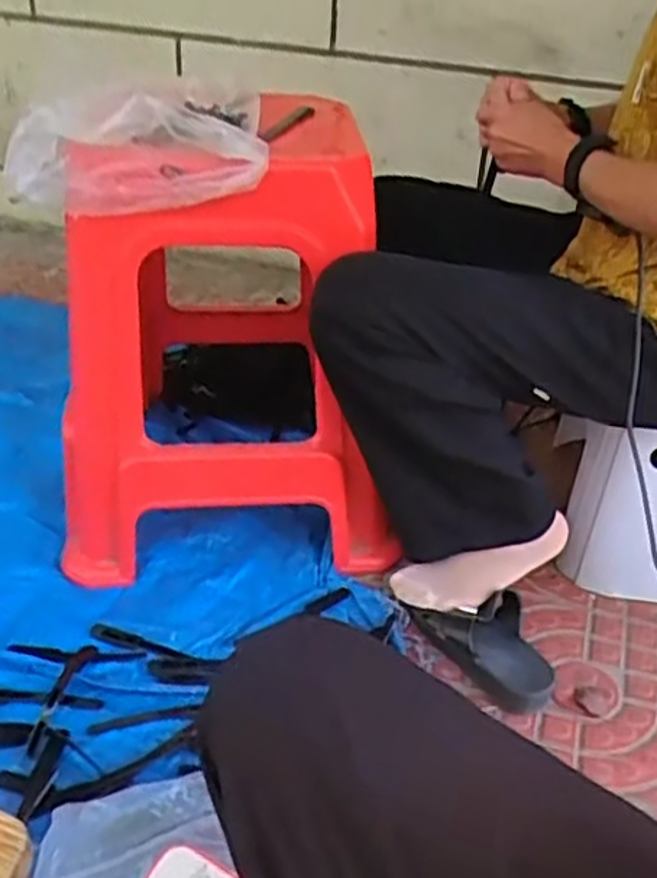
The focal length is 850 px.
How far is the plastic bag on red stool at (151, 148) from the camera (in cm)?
82.9
